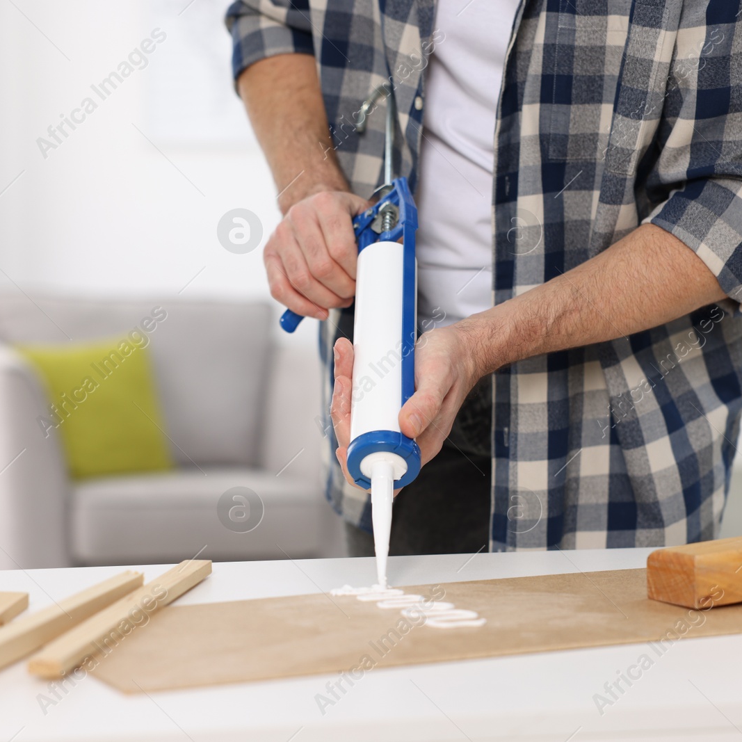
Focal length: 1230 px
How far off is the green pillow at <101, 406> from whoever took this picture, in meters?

2.981 m or so.

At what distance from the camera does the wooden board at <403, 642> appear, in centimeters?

It's about 113.7 cm away.

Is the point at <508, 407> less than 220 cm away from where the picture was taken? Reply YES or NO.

YES

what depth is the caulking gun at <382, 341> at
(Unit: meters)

It's 1.277 m away.

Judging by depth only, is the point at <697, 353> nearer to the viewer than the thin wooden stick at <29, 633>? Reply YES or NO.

NO

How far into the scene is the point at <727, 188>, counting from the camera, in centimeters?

That's 142.2 cm.

